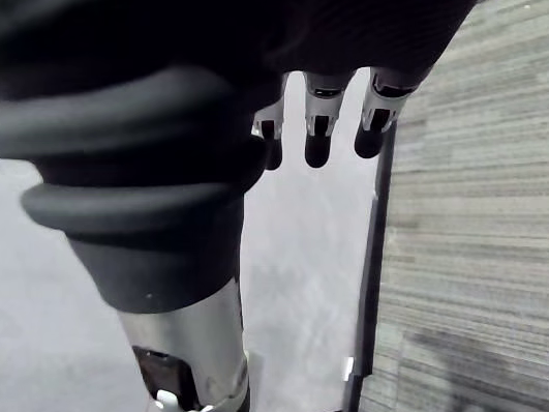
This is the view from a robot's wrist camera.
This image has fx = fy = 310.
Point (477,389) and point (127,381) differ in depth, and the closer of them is point (127,381).
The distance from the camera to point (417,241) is 61 centimeters.
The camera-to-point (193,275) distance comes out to 6 centimeters.
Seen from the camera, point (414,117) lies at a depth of 70 centimeters.
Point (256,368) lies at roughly 40 centimeters from the camera.
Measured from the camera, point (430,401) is 52 centimeters away.
